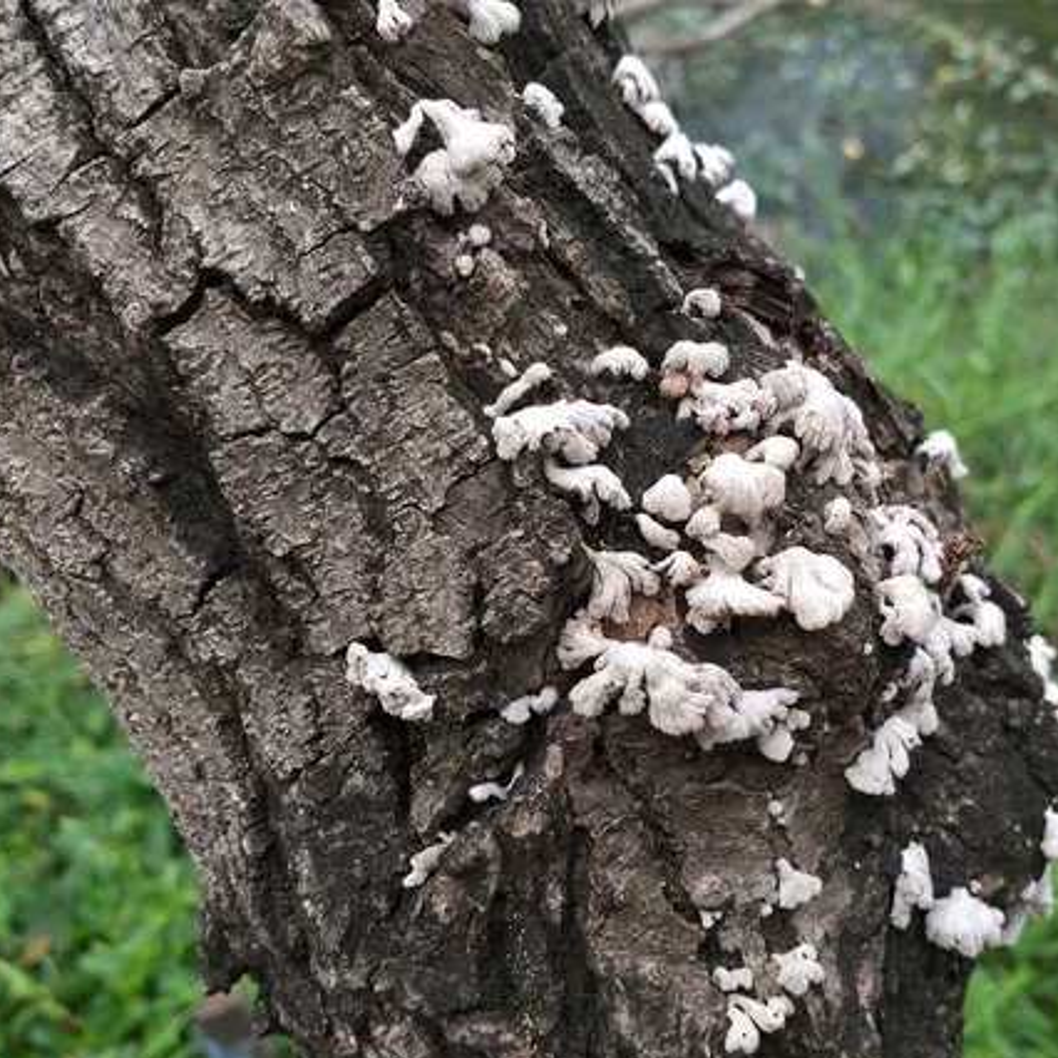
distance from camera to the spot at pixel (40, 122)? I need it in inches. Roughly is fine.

14 inches

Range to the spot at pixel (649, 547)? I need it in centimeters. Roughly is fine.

39 centimeters

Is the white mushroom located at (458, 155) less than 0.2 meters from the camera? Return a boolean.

False

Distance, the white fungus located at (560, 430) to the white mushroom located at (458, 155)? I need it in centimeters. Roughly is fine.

6 centimeters

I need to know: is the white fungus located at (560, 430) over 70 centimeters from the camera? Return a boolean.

False

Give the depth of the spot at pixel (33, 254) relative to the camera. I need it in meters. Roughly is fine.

0.37 meters

